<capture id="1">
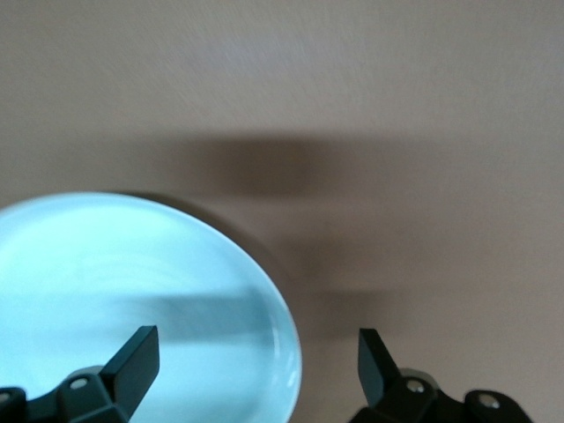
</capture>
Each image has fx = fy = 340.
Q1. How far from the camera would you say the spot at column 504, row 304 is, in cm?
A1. 19.3 cm

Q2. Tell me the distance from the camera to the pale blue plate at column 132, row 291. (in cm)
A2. 17.7 cm

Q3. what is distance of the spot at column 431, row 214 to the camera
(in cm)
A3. 17.8 cm

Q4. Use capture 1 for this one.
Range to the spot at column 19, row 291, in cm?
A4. 17.4 cm

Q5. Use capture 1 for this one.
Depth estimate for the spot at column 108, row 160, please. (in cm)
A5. 16.4 cm

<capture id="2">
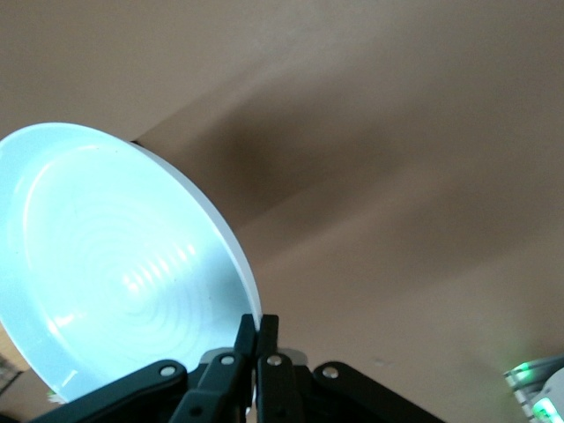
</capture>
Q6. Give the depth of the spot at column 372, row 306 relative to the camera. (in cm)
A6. 53.3 cm

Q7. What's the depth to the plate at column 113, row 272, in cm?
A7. 18.7 cm

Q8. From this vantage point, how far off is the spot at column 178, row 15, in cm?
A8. 40.2 cm

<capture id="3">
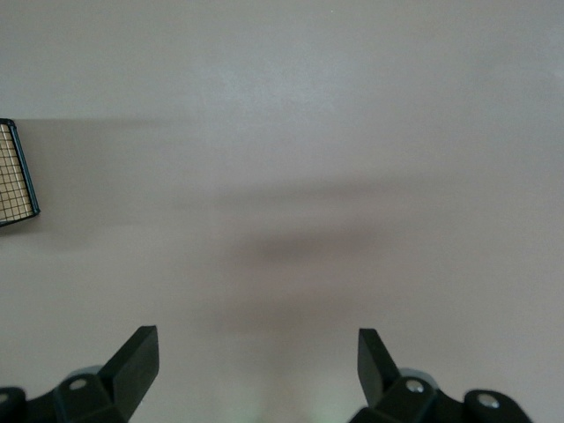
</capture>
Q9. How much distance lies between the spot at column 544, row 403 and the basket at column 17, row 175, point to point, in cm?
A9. 102.5 cm

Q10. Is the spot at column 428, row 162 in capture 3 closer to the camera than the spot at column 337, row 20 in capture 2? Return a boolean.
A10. false

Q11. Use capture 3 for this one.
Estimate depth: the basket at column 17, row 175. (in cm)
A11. 53.9 cm

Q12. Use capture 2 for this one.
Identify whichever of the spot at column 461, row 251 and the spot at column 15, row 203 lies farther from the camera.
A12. the spot at column 461, row 251

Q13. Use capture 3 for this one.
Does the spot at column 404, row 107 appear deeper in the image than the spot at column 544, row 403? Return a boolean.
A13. false

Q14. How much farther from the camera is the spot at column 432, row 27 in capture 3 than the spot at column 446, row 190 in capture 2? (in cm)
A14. 7.2 cm

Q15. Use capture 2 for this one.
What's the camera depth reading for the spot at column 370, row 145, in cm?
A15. 43.3 cm

